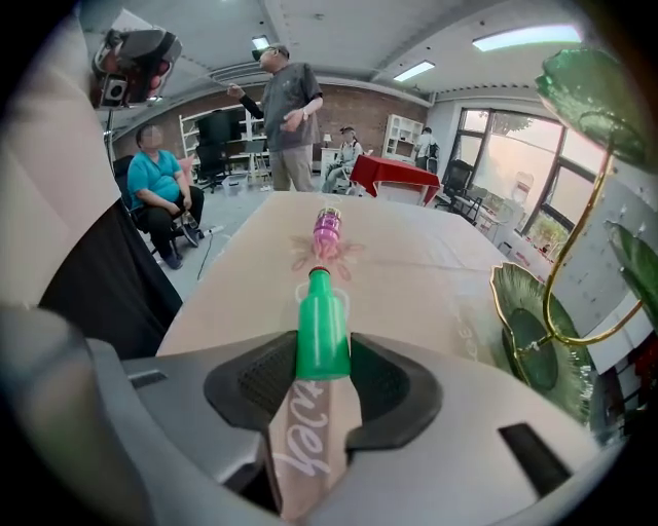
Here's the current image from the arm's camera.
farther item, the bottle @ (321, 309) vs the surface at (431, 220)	The surface at (431, 220).
